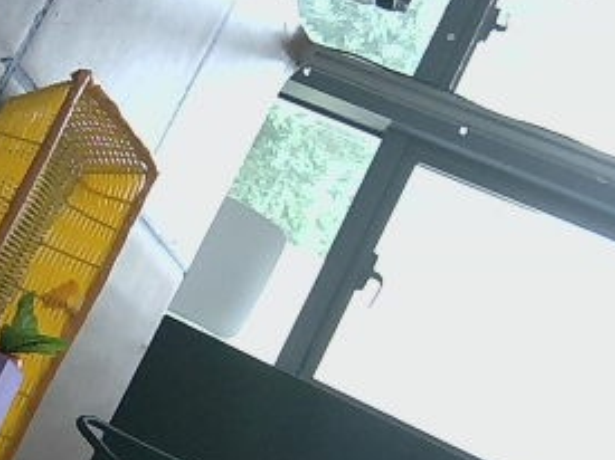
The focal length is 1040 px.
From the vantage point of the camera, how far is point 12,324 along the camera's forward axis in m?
0.909

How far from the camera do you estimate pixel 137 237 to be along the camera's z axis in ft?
4.107

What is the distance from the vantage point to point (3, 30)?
0.728m

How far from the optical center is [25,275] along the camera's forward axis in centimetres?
94.4

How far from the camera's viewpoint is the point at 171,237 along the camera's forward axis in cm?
139.4

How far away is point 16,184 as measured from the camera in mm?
717

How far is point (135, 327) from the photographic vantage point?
141.1 cm

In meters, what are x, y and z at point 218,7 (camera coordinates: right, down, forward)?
(-0.101, -0.252, 1.180)

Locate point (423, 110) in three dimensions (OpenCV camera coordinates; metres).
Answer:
(0.167, -0.175, 1.570)

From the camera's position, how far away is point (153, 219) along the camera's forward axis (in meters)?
1.281

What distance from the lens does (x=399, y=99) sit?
1.574 m

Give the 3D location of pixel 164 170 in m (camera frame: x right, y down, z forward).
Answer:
(-0.172, -0.072, 1.245)
